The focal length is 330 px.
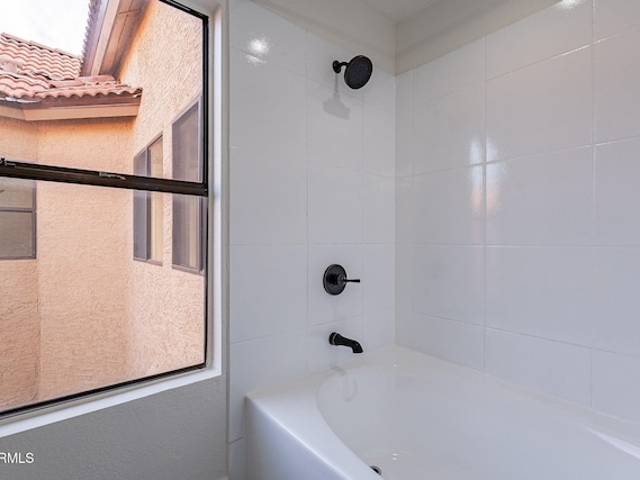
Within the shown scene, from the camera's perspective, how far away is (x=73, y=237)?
1040 millimetres

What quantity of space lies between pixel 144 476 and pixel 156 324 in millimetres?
486

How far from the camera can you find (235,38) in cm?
129

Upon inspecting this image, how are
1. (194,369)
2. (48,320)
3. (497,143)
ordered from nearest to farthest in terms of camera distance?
(48,320), (194,369), (497,143)

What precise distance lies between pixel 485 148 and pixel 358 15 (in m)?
0.94

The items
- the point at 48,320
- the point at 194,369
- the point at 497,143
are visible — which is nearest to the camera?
the point at 48,320

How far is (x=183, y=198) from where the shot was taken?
127 centimetres

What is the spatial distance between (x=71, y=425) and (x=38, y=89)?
1.00 m

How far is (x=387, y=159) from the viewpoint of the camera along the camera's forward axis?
1868 millimetres

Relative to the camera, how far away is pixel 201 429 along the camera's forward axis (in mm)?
1212

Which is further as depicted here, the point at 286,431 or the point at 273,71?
the point at 273,71

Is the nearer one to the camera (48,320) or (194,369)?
(48,320)

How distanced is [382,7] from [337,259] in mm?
1343

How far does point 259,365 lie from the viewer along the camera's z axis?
4.48 feet

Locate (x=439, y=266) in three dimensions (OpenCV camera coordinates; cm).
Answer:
(61, 14, 172)

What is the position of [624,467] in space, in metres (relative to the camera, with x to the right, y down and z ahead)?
(0.95, 0.71, 1.07)

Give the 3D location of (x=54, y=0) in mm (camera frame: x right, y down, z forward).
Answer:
(-818, -738, 1012)

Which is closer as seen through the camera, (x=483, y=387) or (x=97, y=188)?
(x=97, y=188)

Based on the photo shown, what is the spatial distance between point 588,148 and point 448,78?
0.72m

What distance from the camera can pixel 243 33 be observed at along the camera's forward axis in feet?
4.29

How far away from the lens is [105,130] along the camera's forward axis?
111 cm

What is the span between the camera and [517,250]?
4.74 ft

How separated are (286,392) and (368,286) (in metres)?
0.69
